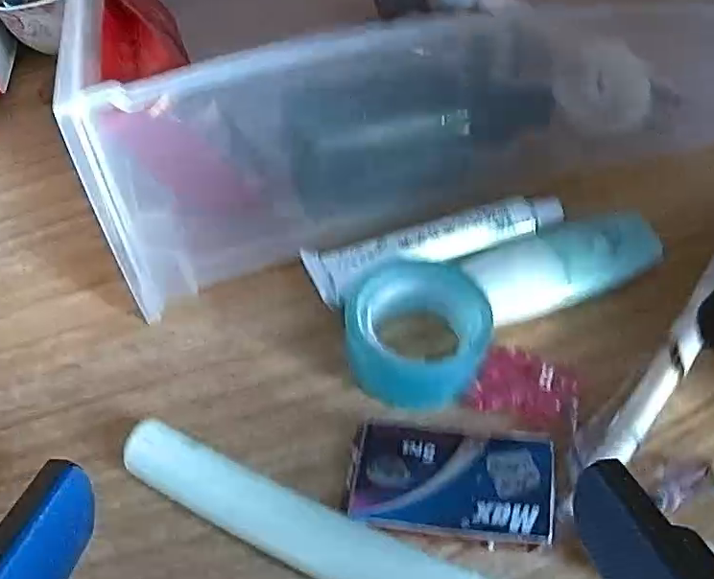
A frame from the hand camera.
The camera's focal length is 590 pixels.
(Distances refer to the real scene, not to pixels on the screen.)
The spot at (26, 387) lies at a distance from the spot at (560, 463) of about 6.1 inches.
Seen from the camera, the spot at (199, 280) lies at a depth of 6.9 inches.
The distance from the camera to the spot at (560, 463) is 5.5 inches.
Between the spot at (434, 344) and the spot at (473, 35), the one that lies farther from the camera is the spot at (434, 344).
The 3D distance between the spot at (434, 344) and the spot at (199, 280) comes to 2.9 inches.
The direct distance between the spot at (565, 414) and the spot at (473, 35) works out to 4.1 inches.
